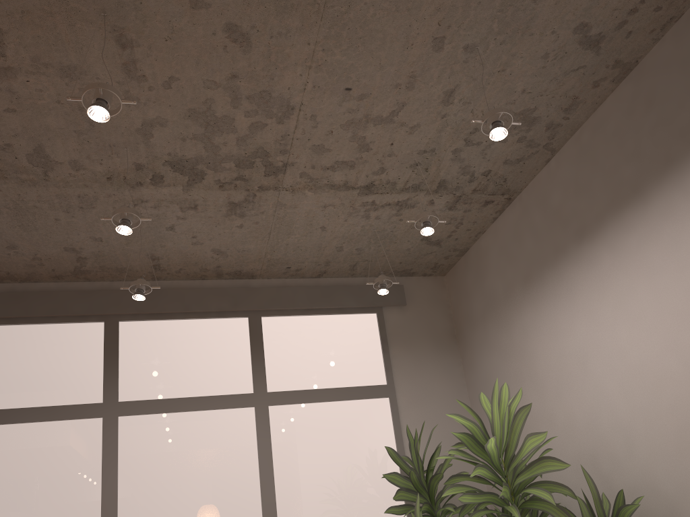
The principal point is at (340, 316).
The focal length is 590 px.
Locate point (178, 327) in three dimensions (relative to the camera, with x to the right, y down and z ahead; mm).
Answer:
(-1183, 83, 4349)

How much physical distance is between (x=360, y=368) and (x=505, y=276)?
1.27m

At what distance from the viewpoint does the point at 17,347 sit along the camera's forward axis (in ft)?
13.3

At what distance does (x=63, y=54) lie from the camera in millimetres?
2378

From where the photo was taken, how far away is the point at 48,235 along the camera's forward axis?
3654mm

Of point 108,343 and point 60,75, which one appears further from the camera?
point 108,343

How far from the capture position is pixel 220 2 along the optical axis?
224 centimetres

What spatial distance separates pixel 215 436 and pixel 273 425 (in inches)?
16.2

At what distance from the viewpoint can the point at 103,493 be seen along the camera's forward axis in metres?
3.84

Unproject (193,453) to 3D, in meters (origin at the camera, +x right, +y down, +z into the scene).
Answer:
(-1.01, 0.94, 4.05)

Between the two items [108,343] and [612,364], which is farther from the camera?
[108,343]

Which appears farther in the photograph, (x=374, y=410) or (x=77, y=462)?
(x=374, y=410)

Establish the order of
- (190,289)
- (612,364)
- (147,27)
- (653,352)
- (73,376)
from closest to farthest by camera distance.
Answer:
(147,27) < (653,352) < (612,364) < (73,376) < (190,289)

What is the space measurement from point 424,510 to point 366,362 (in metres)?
1.26

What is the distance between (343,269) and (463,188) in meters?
1.27

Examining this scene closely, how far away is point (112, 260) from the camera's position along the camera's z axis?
406cm

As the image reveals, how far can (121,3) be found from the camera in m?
2.19

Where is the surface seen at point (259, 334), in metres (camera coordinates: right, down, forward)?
(-0.61, 0.14, 4.46)

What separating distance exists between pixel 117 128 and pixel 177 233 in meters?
1.06

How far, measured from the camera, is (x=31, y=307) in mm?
4121

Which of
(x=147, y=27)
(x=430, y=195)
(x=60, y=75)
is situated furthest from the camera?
(x=430, y=195)

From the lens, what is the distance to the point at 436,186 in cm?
366

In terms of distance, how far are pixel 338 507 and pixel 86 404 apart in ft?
6.09
